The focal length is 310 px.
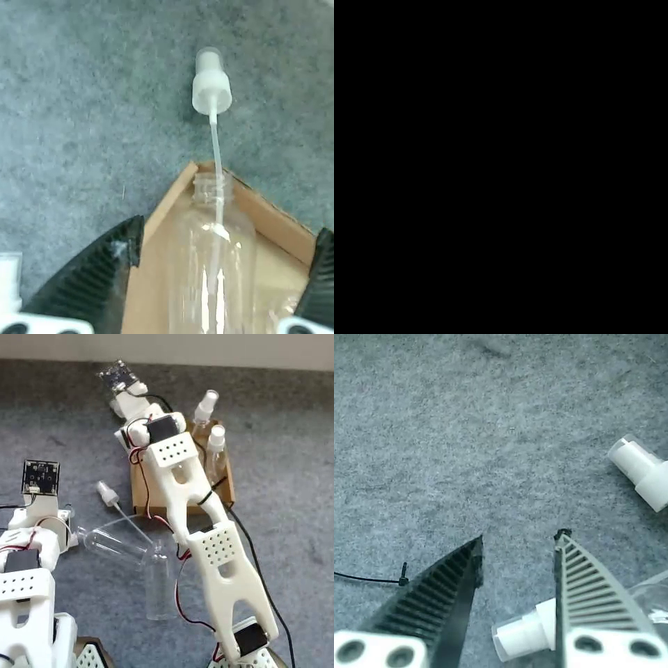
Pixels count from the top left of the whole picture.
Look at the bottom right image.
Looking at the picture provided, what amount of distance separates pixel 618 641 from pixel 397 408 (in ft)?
0.681

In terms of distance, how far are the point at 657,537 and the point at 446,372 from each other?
176mm

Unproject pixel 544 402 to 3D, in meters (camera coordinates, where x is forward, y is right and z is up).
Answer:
(0.206, 0.028, 0.064)

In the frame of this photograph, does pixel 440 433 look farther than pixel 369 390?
No

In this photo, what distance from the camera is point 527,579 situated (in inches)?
6.86

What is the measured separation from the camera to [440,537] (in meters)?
0.191

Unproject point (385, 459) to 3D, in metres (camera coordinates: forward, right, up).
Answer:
(0.215, -0.080, 0.029)

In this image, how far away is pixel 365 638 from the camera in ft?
0.239

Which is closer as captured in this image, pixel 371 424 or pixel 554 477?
pixel 554 477

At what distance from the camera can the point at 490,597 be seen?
6.89 inches

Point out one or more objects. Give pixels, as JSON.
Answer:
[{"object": "black cable tie", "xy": [403, 581]}]

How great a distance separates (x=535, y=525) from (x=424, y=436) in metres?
0.098

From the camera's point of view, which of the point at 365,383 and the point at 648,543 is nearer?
the point at 648,543

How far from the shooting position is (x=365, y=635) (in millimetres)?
74

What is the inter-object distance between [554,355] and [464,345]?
6.8cm

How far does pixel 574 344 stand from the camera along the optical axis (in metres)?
0.216

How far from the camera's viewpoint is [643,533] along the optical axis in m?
0.171

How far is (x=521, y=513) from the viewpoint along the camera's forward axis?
186 millimetres
